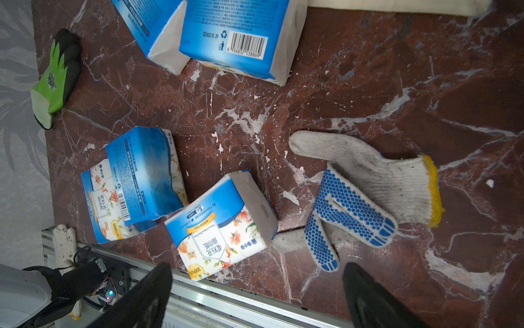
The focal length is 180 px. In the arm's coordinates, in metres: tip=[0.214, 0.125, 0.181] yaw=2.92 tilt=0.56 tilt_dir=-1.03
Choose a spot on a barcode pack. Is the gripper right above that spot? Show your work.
Barcode pack: pixel (133, 185)
Going straight down, the gripper lands at: (307, 195)
Error right in the picture ≈ -0.248 m
Error up in the picture ≈ 0.009 m
Picture right, in the arm's axes = (cos(yaw), sin(yaw)) = (cos(2.92), sin(2.92)) = (-0.976, 0.220)
Picture up, in the arm's axes = (-sin(yaw), cos(yaw)) = (-0.220, -0.976)
Move = error right × picture right + error up × picture up = -0.248 × (-0.976, 0.220) + 0.009 × (-0.220, -0.976) = (0.240, -0.063) m
Target = tip + move = (0.214, 0.125) + (0.240, -0.063) = (0.454, 0.062) m
Length of the move = √(0.240² + (-0.063)²) = 0.248 m
Lined up (within 0.02 m)? 0.248 ≥ 0.02, so no
